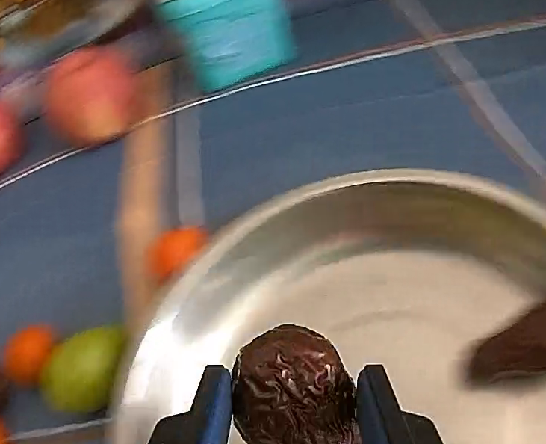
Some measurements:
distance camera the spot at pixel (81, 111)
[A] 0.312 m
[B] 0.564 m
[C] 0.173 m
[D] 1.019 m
A
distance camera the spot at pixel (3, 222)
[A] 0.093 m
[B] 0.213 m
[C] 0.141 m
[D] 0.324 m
D
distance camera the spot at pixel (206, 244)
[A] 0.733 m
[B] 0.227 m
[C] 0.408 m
B
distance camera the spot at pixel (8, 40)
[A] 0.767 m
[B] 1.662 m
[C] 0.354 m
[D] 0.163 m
C
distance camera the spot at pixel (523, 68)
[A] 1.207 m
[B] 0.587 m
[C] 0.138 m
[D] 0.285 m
D
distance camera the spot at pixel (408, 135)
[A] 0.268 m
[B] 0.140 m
A
